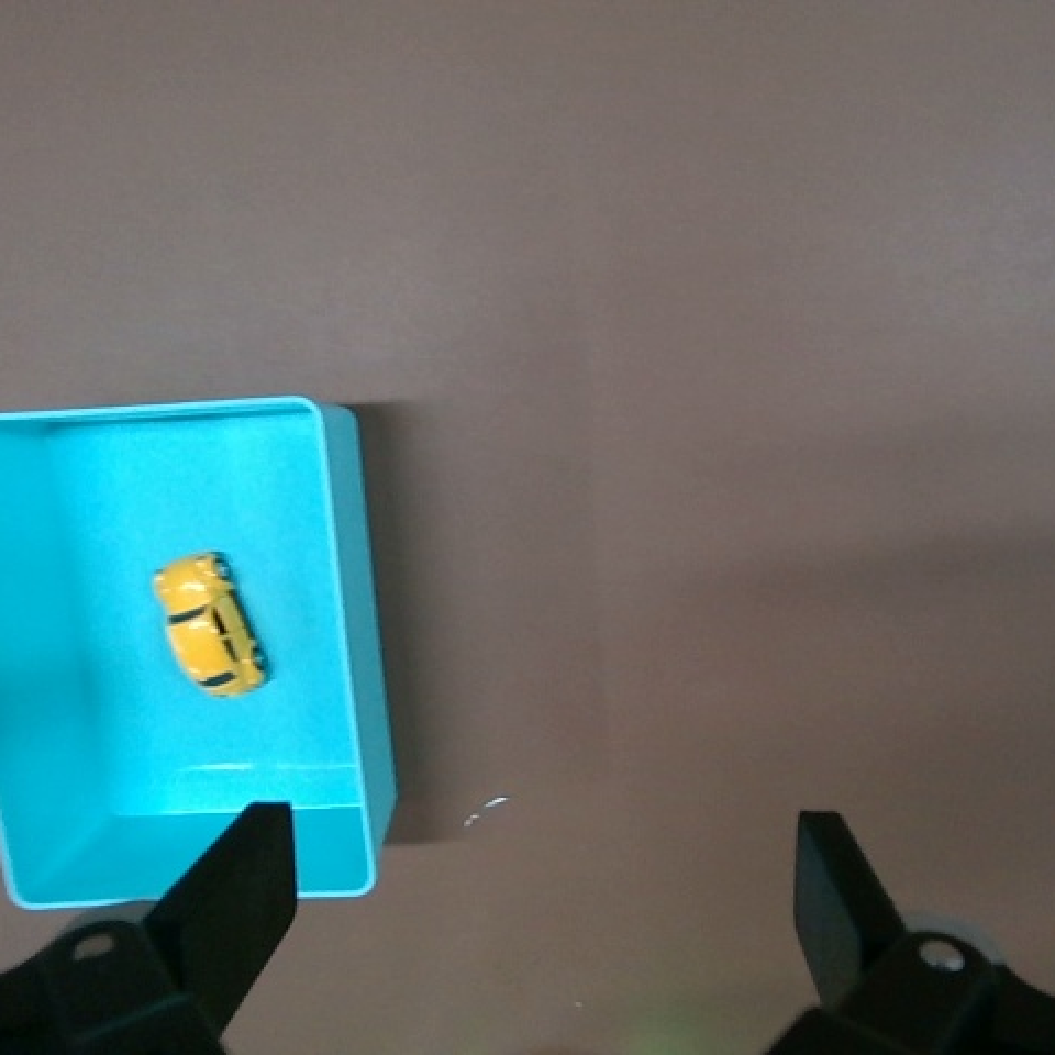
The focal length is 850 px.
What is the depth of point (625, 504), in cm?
60.5
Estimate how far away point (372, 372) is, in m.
0.59
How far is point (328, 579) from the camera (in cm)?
61.8
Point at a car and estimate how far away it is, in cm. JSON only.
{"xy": [220, 653], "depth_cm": 59.6}
